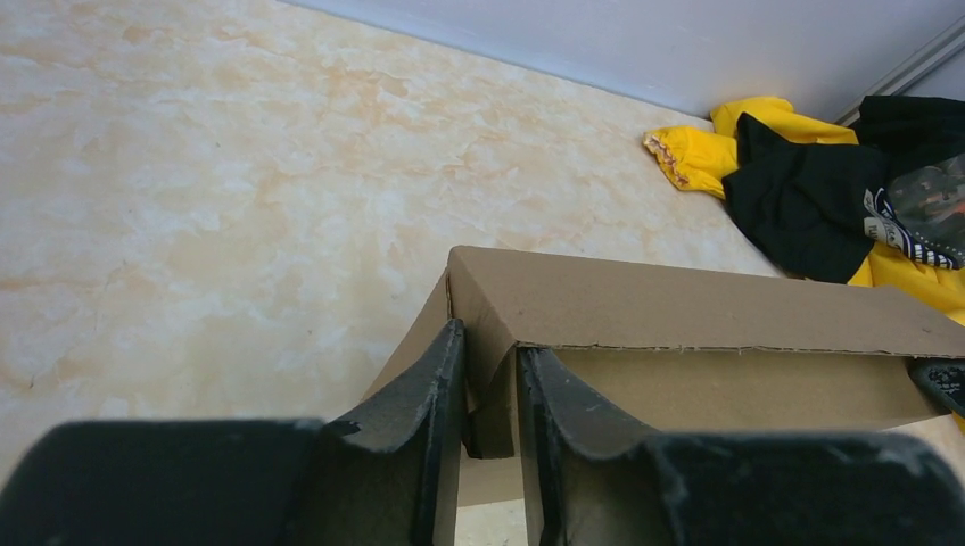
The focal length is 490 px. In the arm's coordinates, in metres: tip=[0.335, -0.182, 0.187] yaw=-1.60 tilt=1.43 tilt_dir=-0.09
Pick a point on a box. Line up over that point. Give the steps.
Box: at (711, 340)
Spot straight below the gripper: (490, 337)
Offset right in the picture ≈ 0.070 m
Offset up in the picture ≈ 0.003 m
Picture right, in the arm's axes = (cos(yaw), sin(yaw)) = (cos(-1.60), sin(-1.60)) = (-0.029, -1.000)
Picture up, in the arm's axes = (-sin(yaw), cos(yaw)) = (1.000, -0.029)
Move = offset right · picture right + offset up · picture up = 0.070 · (-0.029, -1.000) + 0.003 · (1.000, -0.029) = (0.001, -0.070) m
New position = tip + move = (0.335, -0.182) + (0.001, -0.070) = (0.336, -0.252) m
Length of the move = √(0.001² + (-0.070)²) = 0.070 m
Lined up already (within 0.02 m)? 0.070 ≥ 0.02, so no
